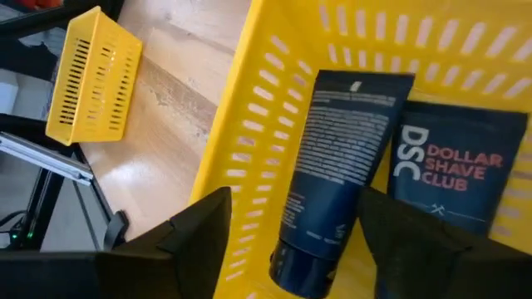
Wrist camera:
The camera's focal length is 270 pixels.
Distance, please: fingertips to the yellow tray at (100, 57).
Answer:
Roughly 29.0 cm.
